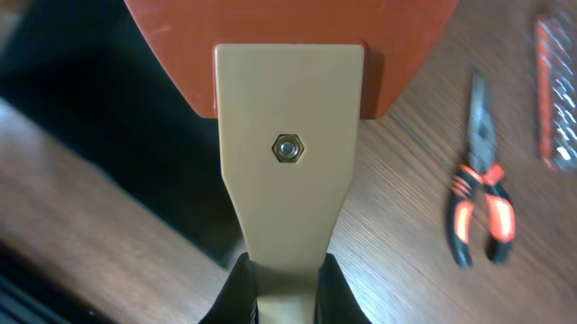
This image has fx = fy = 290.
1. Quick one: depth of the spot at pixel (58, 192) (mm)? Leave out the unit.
278
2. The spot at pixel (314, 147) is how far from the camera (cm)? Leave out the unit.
6.7
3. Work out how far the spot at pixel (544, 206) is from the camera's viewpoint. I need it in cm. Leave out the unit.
26.4
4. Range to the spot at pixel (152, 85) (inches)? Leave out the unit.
10.0
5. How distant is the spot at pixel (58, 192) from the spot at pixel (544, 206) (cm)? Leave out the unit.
45.6
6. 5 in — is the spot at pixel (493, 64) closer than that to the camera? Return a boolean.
False
